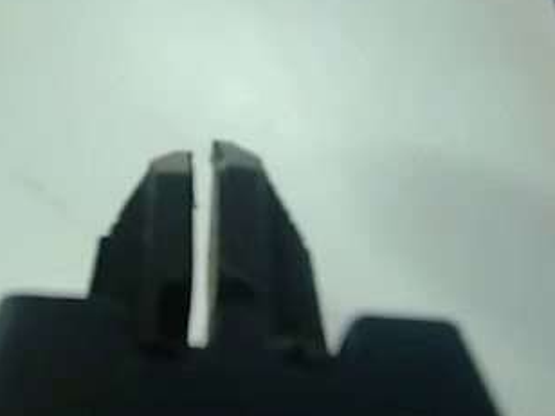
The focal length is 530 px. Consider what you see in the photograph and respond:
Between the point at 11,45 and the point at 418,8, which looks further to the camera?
the point at 11,45

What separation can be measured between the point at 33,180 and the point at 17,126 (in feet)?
0.09

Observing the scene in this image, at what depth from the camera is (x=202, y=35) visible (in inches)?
7.91

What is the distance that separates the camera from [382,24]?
186mm

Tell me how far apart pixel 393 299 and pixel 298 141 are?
60 millimetres

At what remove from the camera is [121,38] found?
0.21m

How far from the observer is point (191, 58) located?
0.658ft

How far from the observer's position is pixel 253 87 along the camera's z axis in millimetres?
193

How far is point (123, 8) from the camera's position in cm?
21.2

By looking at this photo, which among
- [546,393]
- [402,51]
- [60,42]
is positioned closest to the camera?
[546,393]

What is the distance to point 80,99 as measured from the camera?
209mm

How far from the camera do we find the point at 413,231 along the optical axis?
17.1cm

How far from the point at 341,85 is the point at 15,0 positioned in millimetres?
154

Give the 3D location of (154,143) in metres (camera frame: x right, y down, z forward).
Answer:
(-0.047, -0.025, 0.197)

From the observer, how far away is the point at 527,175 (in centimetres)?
16.8

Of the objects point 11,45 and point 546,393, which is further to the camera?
point 11,45

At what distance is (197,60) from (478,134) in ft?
0.33

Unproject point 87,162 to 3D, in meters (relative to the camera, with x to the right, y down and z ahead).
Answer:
(-0.075, -0.018, 0.203)

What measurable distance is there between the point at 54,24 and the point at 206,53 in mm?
75

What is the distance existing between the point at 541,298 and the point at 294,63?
10.5 cm

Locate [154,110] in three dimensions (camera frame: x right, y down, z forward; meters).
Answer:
(-0.047, -0.038, 0.200)

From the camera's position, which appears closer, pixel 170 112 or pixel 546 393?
pixel 546 393

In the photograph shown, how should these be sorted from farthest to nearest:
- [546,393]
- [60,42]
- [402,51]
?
[60,42] → [402,51] → [546,393]
